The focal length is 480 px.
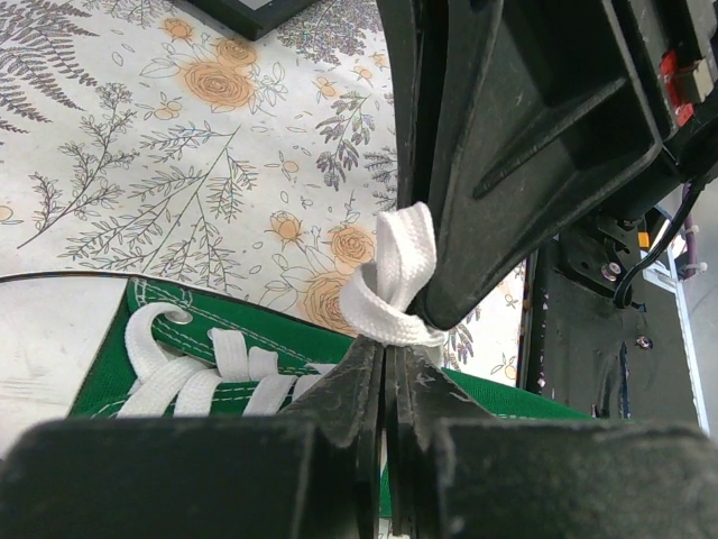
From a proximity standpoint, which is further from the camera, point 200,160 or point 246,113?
point 246,113

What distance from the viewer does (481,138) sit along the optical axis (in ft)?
0.368

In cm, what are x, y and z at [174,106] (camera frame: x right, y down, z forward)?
(-10.9, -9.7, 29.6)

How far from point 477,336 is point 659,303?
0.172m

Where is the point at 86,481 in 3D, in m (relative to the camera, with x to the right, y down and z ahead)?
(-0.017, 0.013, 0.032)

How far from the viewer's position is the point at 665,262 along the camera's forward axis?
386 mm

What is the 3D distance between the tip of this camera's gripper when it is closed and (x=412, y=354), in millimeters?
38

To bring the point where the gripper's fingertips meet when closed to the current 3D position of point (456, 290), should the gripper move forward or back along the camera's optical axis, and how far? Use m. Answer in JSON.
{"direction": "back", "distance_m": 0.031}

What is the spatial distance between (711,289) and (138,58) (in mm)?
465

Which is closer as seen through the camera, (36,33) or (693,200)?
(36,33)

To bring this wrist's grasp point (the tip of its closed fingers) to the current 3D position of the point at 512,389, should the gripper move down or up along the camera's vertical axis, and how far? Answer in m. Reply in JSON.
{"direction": "down", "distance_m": 0.033}

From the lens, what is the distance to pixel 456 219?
0.113m

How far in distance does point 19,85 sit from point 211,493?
30.9 cm

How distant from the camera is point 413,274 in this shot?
0.108m

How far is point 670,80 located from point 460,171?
0.064m

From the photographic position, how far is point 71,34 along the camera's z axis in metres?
0.299

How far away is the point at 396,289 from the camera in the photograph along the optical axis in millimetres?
109

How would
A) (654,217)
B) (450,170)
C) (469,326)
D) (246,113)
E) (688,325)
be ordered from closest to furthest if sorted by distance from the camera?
(450,170) < (469,326) < (246,113) < (688,325) < (654,217)

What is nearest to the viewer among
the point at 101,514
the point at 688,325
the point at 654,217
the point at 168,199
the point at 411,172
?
the point at 101,514

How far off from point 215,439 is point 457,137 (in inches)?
3.66

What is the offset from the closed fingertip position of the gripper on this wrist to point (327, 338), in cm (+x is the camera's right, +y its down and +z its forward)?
(-2.3, 0.9, 5.6)

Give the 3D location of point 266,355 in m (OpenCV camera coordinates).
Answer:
(-0.032, 0.030, 0.173)

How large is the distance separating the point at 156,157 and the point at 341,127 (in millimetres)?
125

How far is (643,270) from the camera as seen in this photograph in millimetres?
355

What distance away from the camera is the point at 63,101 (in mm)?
270

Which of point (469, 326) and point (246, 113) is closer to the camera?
point (469, 326)

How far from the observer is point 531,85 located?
4.57 inches
